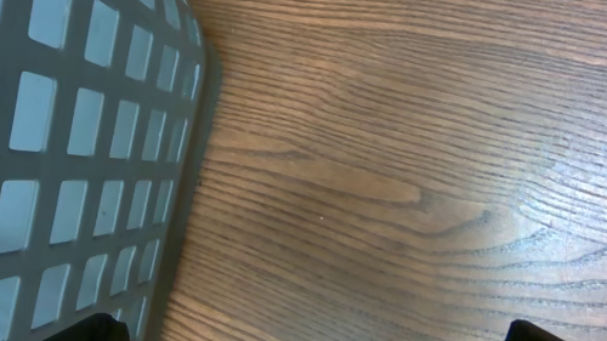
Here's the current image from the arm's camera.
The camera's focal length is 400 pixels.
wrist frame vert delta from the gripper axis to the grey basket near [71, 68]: 0.053 m up
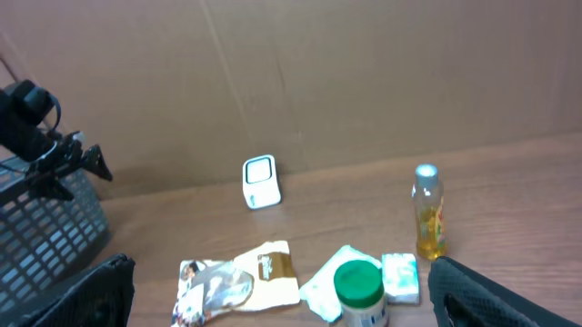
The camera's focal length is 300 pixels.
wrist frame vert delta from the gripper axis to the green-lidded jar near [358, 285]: 0.236 m down
